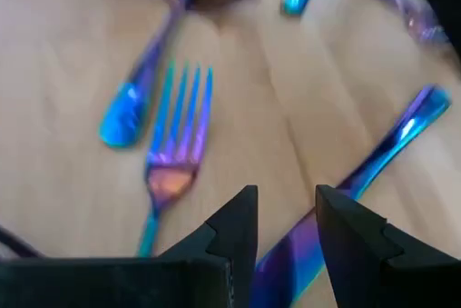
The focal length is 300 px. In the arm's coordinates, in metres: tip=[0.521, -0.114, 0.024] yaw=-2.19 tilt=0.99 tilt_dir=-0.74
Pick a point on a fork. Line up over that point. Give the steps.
Fork: at (177, 117)
Where the gripper would land: (279, 223)
Offset right in the picture ≈ -0.052 m
Offset up in the picture ≈ 0.051 m
Picture right, in the arm's axes = (cos(yaw), sin(yaw)) = (cos(-2.19), sin(-2.19)) = (-0.580, -0.814)
Picture up, in the arm's axes = (-sin(yaw), cos(yaw)) = (0.814, -0.580)
Move = offset right · picture right + offset up · picture up = -0.052 · (-0.580, -0.814) + 0.051 · (0.814, -0.580) = (0.072, 0.013) m
Target = tip + move = (0.521, -0.114) + (0.072, 0.013) = (0.593, -0.101) m
Distance to move = √(0.072² + 0.013²) = 0.073 m
Already lined up (within 0.02 m)? 0.073 ≥ 0.02, so no
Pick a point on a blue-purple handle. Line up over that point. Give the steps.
Blue-purple handle: at (399, 130)
Where the gripper would land: (279, 223)
Offset right in the picture ≈ 0.072 m
Offset up in the picture ≈ 0.059 m
Picture right, in the arm's axes = (cos(yaw), sin(yaw)) = (cos(-2.19), sin(-2.19)) = (-0.580, -0.814)
Picture up, in the arm's axes = (-sin(yaw), cos(yaw)) = (0.814, -0.580)
Move = offset right · picture right + offset up · picture up = 0.072 · (-0.580, -0.814) + 0.059 · (0.814, -0.580) = (0.006, -0.093) m
Target = tip + move = (0.521, -0.114) + (0.006, -0.093) = (0.527, -0.207) m
Distance to move = √(0.006² + (-0.093)²) = 0.093 m
Already lined up (within 0.02 m)? 0.093 ≥ 0.02, so no
